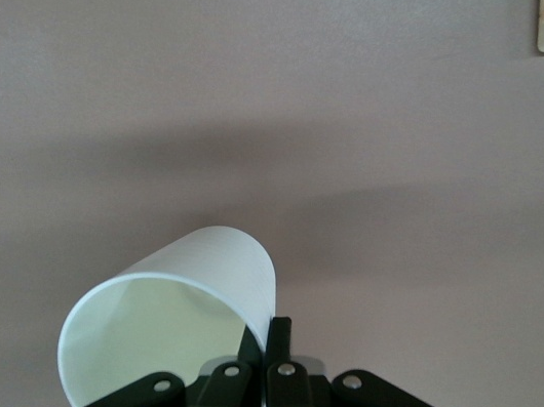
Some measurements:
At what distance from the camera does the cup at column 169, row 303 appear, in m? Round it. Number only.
0.21
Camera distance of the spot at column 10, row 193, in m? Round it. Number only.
0.28
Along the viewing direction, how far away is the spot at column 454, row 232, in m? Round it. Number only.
0.27
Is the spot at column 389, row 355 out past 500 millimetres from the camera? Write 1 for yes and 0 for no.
0
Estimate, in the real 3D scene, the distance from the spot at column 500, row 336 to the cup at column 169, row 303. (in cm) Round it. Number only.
24
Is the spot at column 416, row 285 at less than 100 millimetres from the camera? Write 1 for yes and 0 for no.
0
